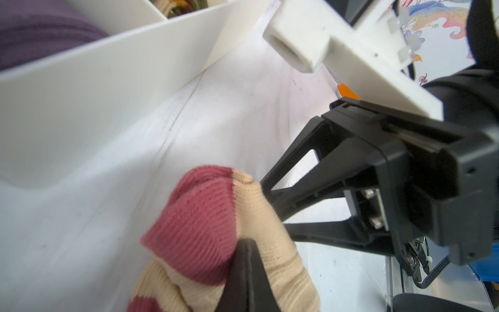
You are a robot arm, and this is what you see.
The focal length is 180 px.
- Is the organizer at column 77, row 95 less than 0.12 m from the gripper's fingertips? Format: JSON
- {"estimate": true}
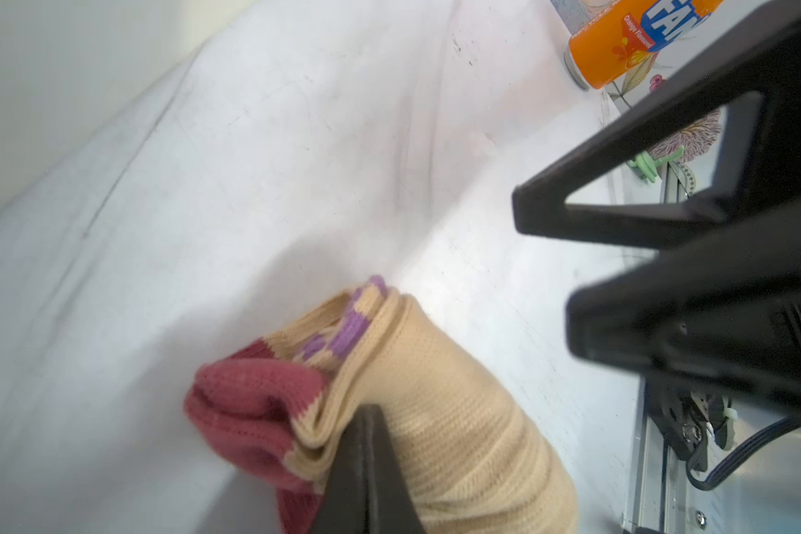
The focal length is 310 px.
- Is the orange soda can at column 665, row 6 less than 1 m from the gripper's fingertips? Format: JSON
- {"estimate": true}
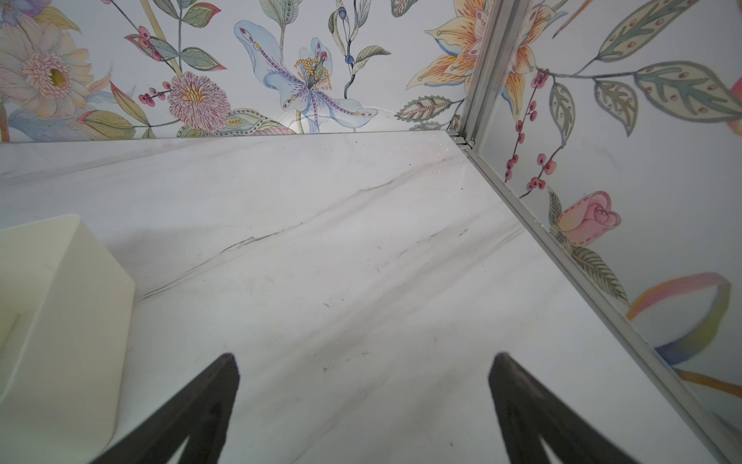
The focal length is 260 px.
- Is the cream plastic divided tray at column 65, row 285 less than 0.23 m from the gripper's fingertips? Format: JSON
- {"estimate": true}
